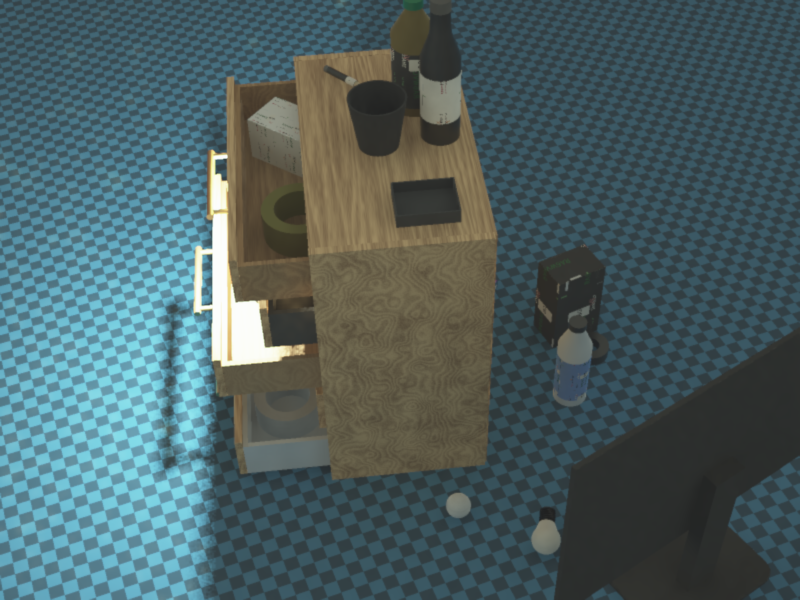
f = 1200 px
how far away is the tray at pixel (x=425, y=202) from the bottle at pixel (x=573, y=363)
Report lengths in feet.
1.6
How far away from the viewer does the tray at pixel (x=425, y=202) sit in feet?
5.5
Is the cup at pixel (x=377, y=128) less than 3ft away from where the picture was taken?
nope
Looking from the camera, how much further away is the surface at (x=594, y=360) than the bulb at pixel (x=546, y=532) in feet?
0.9
